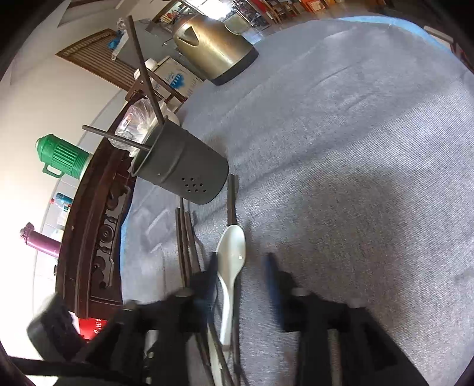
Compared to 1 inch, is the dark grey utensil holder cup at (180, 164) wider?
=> Yes
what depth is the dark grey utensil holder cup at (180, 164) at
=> 7 inches
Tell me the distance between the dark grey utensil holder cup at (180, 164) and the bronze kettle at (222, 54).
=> 13 inches
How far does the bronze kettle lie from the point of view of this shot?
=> 12 inches
